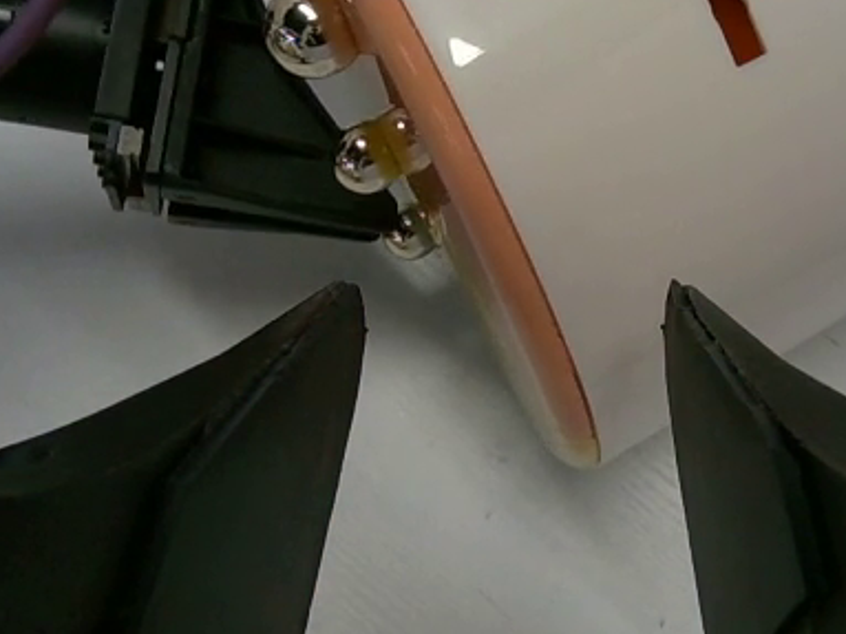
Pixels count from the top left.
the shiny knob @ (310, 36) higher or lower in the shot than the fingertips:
higher
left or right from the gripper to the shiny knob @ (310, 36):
left
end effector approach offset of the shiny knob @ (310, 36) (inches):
2.3
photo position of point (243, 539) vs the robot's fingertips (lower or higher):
lower
